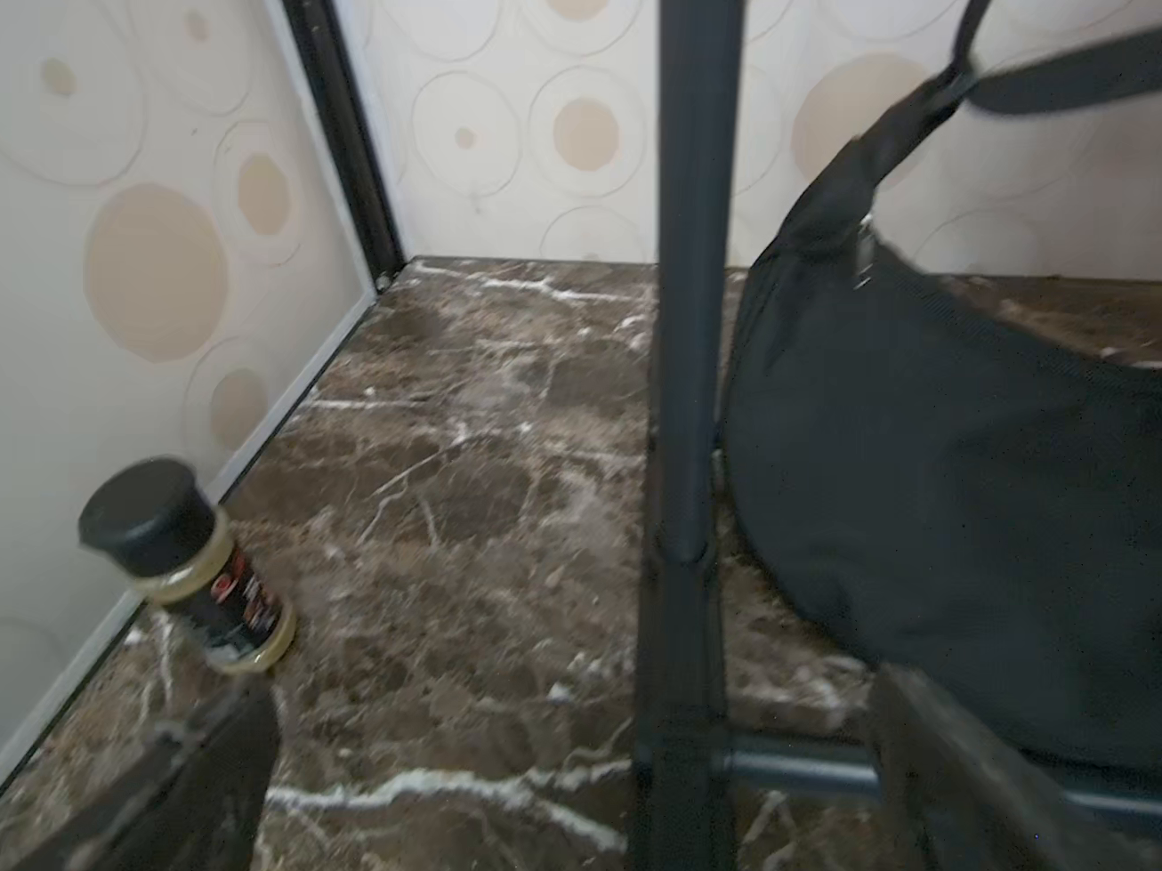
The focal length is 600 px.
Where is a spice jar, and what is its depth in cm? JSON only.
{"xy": [190, 567], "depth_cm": 23.9}
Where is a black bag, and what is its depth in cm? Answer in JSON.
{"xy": [1022, 484], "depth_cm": 26.6}
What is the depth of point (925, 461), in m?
0.274
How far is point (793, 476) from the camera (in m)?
0.284
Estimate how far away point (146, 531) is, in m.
0.220
